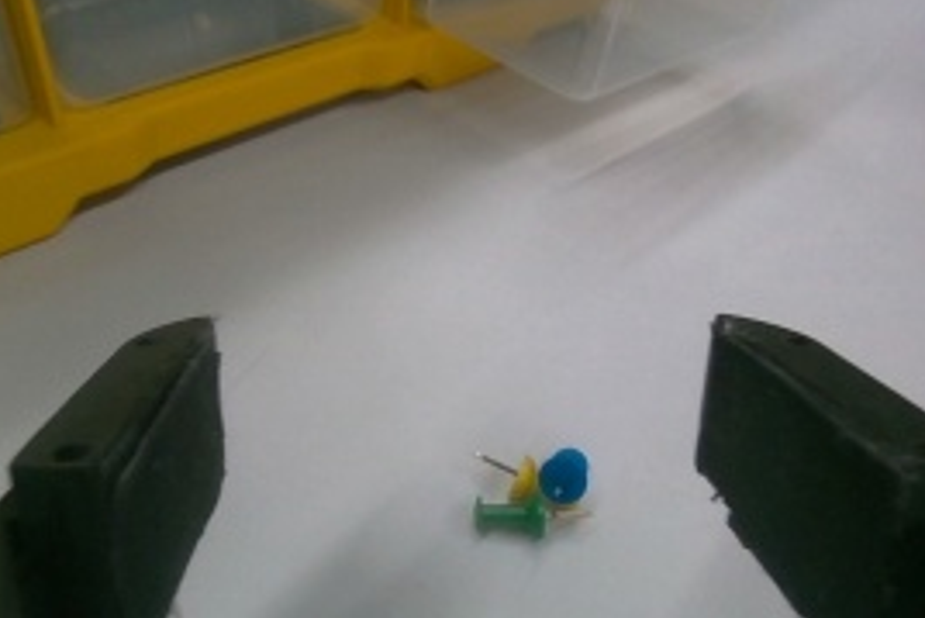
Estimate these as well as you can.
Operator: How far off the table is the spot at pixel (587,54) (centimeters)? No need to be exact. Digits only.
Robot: 4
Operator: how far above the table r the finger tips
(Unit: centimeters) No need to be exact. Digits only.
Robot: 5
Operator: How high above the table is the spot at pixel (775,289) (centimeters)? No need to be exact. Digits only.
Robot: 0
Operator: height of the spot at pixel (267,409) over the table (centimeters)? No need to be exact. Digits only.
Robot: 0
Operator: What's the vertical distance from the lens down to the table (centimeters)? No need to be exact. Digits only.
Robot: 13
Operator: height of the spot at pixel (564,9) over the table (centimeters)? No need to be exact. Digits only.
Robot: 5
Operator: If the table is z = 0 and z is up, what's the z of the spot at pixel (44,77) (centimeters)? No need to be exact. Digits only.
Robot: 4
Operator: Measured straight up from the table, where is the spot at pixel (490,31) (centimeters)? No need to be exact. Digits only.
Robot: 3
